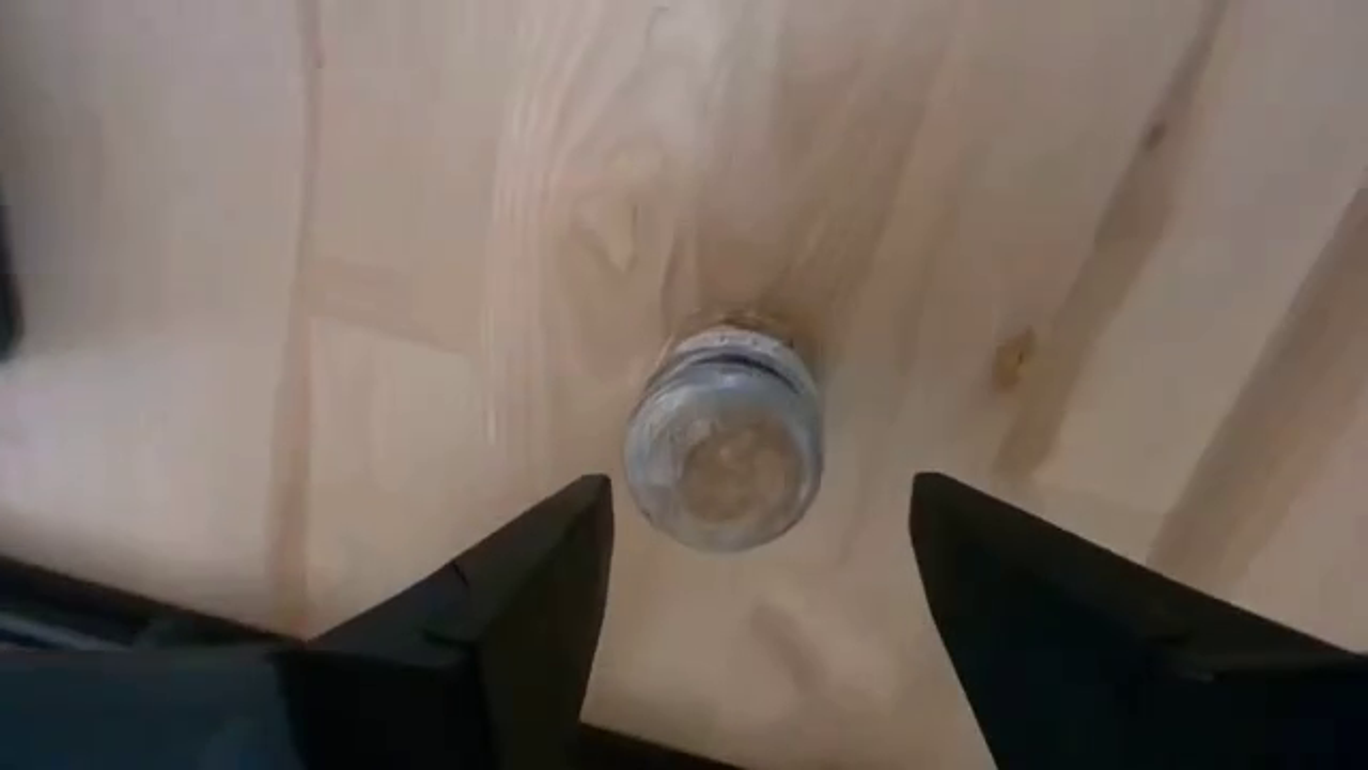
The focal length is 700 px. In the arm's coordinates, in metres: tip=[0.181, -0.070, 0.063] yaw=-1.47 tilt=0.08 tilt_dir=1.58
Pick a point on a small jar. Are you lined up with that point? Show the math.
Small jar: pixel (723, 428)
Spot straight below the gripper: (753, 464)
Offset right in the picture: about -0.006 m
Offset up in the picture: about 0.008 m
Picture right, in the arm's axes = (cos(yaw), sin(yaw)) = (cos(-1.47), sin(-1.47)) = (0.101, -0.995)
Picture up, in the arm's axes = (-sin(yaw), cos(yaw)) = (0.995, 0.101)
Move = offset right * picture right + offset up * picture up = -0.006 * (0.101, -0.995) + 0.008 * (0.995, 0.101) = (0.007, 0.007) m
Target = tip + move = (0.181, -0.070) + (0.007, 0.007) = (0.188, -0.063) m
Distance to move = sqrt(0.007^2 + 0.007^2) = 0.010 m
Lined up (within 0.02 m)? 0.010 < 0.02, so yes
